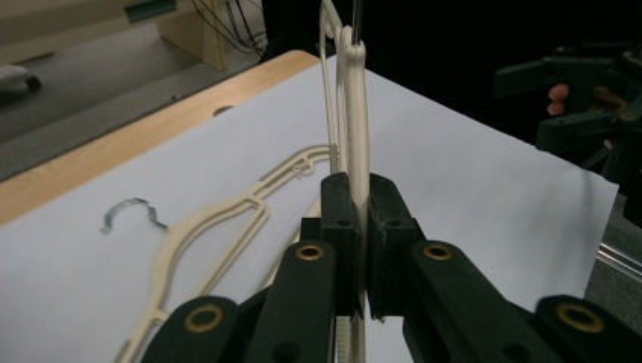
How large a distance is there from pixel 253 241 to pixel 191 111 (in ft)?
0.94

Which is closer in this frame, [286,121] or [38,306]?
[38,306]

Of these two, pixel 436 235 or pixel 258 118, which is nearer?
pixel 436 235

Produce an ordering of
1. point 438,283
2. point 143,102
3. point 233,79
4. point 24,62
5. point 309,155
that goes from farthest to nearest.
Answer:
1. point 24,62
2. point 143,102
3. point 233,79
4. point 309,155
5. point 438,283

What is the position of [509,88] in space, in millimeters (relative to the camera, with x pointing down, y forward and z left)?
(-85, 296, -171)

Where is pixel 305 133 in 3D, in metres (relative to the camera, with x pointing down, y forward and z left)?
(-0.069, 0.477, 0.024)

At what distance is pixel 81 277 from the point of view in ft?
1.03

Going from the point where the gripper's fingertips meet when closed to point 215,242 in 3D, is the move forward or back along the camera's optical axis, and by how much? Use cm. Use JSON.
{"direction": "forward", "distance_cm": 23.5}

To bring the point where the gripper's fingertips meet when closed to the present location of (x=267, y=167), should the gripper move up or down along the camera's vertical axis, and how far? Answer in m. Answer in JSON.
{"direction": "up", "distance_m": 0.026}

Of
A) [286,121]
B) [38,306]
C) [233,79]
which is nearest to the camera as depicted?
[38,306]

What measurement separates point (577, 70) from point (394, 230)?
288 mm

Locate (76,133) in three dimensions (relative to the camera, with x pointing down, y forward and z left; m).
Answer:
(-0.197, 1.342, 1.009)

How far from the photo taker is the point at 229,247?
1.113 ft

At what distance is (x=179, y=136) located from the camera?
45.6cm

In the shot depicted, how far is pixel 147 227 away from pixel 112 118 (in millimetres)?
1329

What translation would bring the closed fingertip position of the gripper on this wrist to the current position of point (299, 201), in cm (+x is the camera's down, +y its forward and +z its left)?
(1.7, 27.9, 3.6)

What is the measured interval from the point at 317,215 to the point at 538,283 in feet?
0.79

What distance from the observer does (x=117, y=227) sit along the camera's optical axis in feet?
1.16

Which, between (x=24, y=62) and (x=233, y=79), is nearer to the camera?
(x=233, y=79)

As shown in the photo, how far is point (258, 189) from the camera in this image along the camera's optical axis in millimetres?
394

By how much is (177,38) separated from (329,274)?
210.7 centimetres

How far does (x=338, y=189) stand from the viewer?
3.89 inches

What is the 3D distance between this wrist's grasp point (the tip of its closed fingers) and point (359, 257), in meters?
0.03

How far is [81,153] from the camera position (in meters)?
0.45

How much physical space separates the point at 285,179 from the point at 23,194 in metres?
0.32

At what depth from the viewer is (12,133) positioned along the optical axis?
131.8 centimetres

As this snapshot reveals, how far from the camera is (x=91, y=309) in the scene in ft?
0.97
